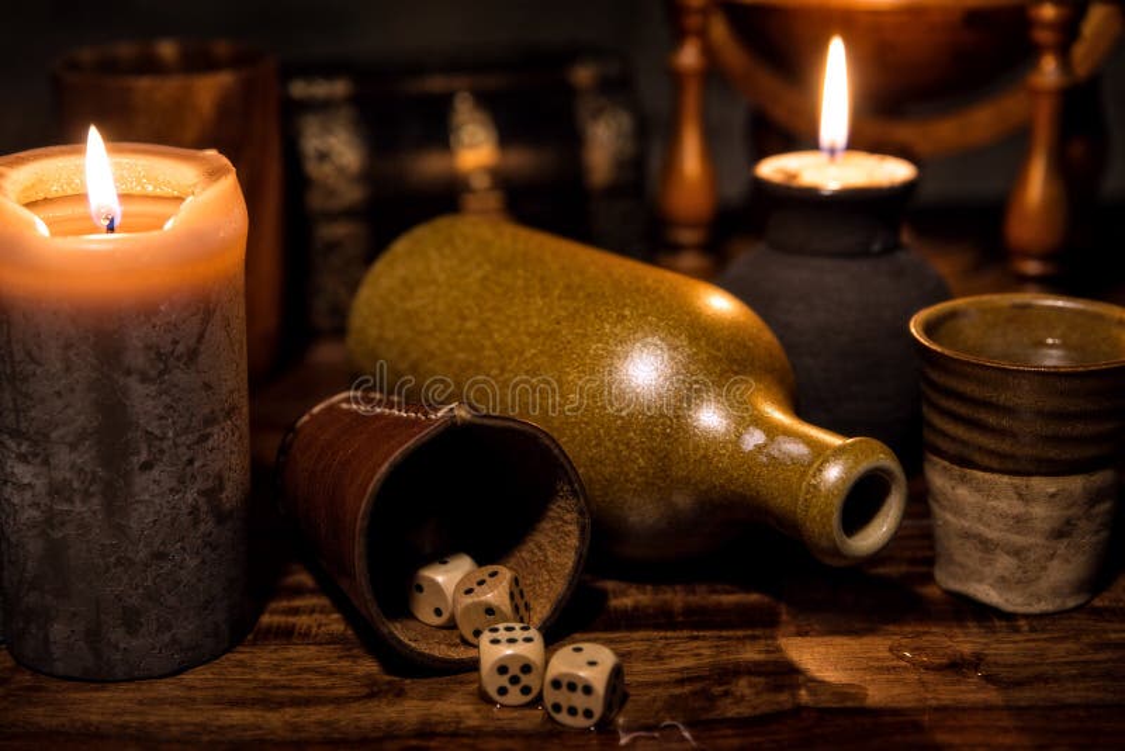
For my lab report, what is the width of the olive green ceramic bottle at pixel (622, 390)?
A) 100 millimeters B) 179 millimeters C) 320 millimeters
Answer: A
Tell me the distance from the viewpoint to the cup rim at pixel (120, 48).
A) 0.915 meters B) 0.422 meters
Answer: A
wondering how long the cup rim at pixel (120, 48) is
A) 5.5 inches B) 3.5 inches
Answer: B
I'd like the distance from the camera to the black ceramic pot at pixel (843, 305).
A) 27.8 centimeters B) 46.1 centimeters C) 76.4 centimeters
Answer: C
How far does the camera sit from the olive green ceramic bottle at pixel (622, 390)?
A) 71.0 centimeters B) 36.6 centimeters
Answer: A
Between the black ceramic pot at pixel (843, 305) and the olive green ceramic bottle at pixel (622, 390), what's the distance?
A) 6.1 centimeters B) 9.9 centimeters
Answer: B
